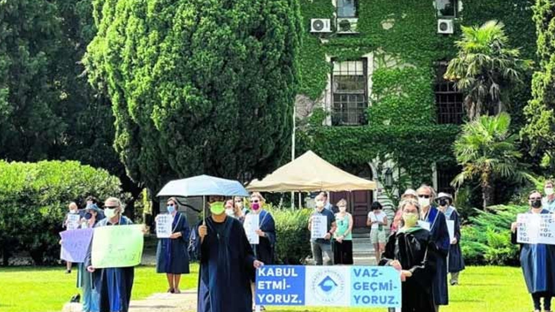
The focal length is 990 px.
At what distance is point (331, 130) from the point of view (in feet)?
123

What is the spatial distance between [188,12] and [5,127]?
26.6ft

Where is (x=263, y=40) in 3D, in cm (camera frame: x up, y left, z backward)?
(358, 44, -3054)

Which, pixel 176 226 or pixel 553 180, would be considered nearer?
pixel 176 226

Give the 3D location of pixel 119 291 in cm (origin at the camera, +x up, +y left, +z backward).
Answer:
(-190, 222, -1379)

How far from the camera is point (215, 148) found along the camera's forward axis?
30095 mm

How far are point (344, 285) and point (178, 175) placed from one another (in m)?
19.6

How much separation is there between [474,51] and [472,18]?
4074 millimetres

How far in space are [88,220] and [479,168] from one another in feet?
52.5

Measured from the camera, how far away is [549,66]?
32.5 metres

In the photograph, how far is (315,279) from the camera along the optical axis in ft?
39.2

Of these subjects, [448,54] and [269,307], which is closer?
[269,307]

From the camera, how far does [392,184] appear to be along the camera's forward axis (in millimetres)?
37686

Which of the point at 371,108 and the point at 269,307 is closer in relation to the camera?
the point at 269,307

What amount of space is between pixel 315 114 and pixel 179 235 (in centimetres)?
1812

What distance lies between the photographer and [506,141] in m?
33.1

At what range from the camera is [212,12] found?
29935 mm

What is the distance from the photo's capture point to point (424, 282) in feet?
35.8

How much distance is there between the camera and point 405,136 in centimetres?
3756

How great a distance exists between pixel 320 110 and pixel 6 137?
1179 centimetres

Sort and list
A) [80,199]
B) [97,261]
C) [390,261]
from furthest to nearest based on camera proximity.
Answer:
1. [80,199]
2. [97,261]
3. [390,261]

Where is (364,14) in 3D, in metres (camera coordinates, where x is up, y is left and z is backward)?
(5.47, -3.37, -38.23)

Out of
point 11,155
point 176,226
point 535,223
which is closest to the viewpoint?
point 535,223
